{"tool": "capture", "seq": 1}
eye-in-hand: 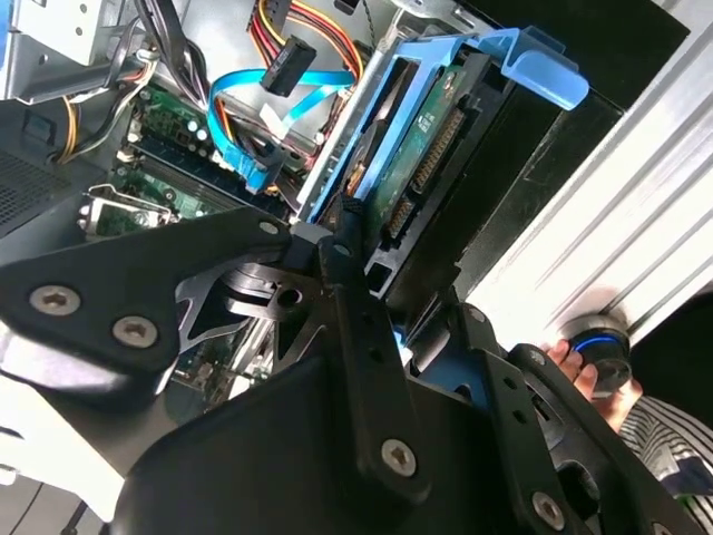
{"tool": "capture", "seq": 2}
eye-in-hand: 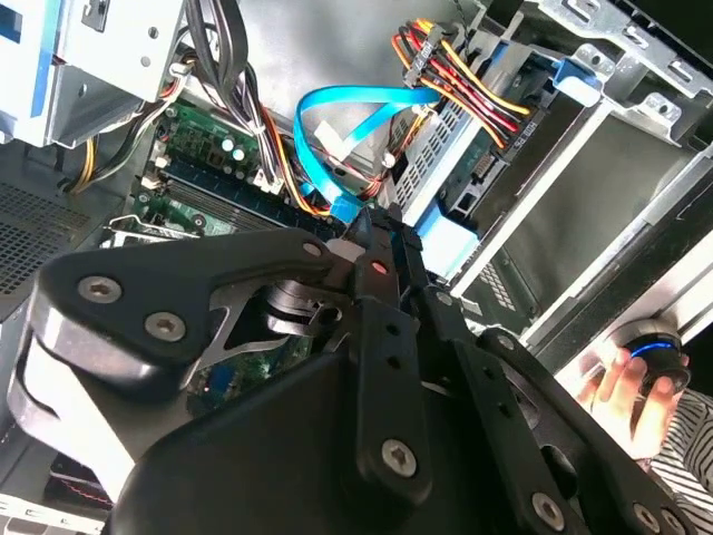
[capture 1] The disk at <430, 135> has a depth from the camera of 12.4 cm.
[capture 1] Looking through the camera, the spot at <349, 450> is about 6.4 cm away.
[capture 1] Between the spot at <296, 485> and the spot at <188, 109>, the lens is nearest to the spot at <296, 485>.
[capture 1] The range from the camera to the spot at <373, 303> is 9.7 cm.
